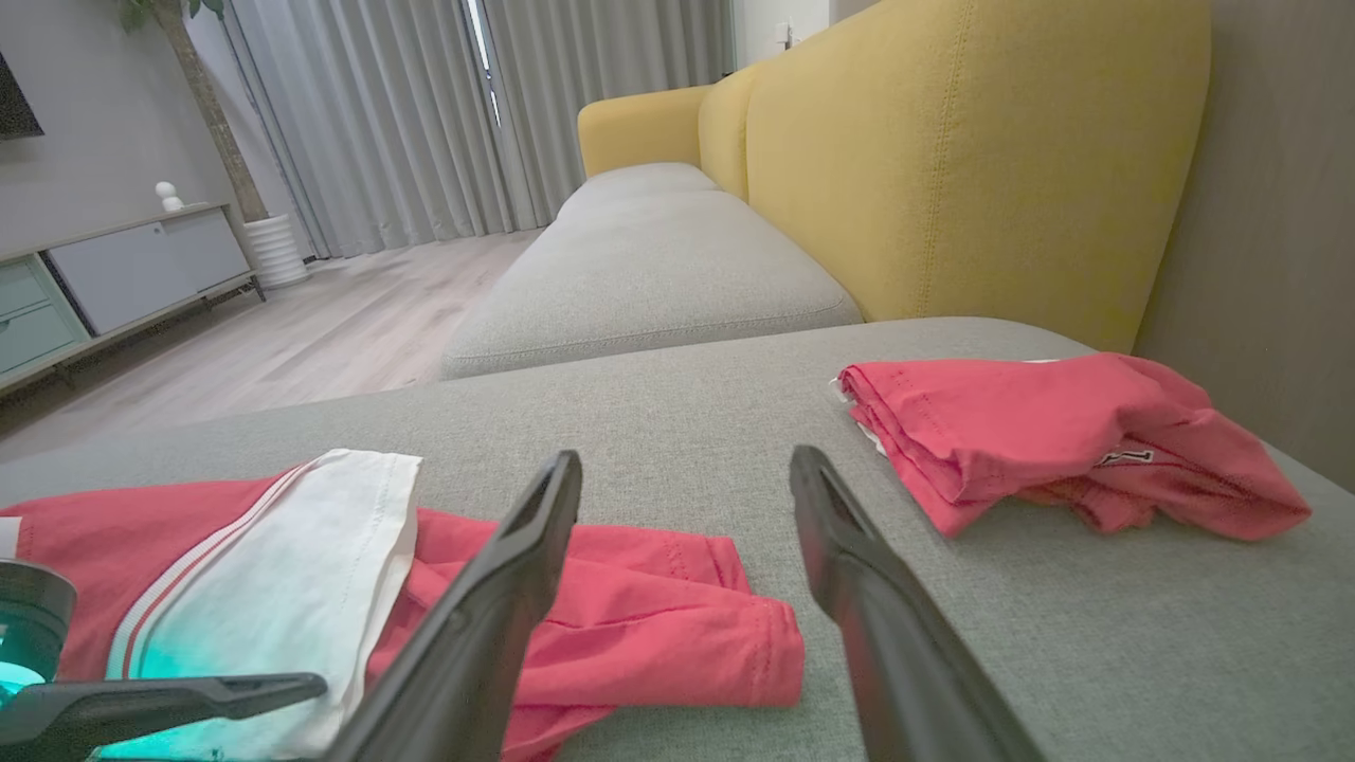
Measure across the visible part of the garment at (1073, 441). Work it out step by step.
Physical size ≈ 6.9 cm
Opposite edges: (1073, 508), (1075, 358)
Apparent size = √((1075 − 1073)² + (508 − 358)²) = 150 px
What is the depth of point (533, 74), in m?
3.101
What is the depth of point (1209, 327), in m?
0.535
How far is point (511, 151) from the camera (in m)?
3.304
